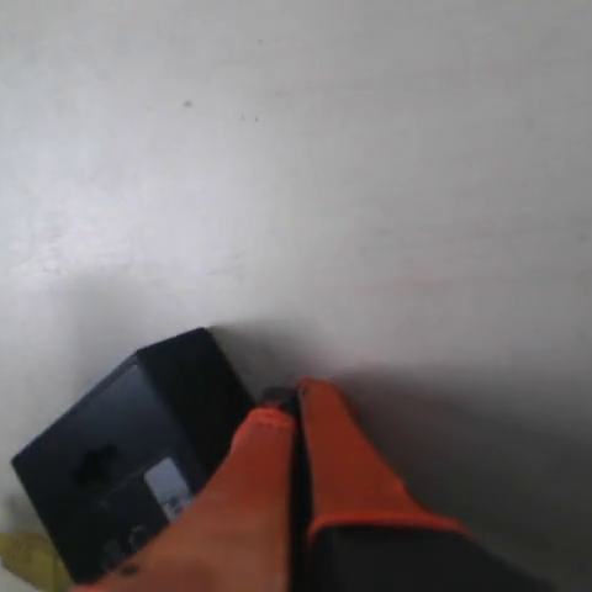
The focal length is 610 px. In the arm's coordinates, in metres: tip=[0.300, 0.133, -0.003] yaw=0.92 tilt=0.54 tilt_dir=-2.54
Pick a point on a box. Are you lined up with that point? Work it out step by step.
Box: at (130, 445)
Where the gripper would land: (335, 411)
Gap right in the image ≈ -0.029 m
Gap up in the image ≈ -0.001 m
Image right, in the arm's axes = (cos(yaw), sin(yaw)) = (cos(0.92), sin(0.92)) = (0.606, 0.796)
Image up, in the arm's axes = (-sin(yaw), cos(yaw)) = (-0.796, 0.606)
Move = gap right × image right + gap up × image up = -0.029 × (0.606, 0.796) + (-0.001) × (-0.796, 0.606) = (-0.017, -0.024) m
Goal = tip + move = (0.300, 0.133) + (-0.017, -0.024) = (0.283, 0.109) m
Length of the move = √((-0.017)² + (-0.024)²) = 0.029 m
Lined up (within 0.02 m)? 0.029 ≥ 0.02, so no
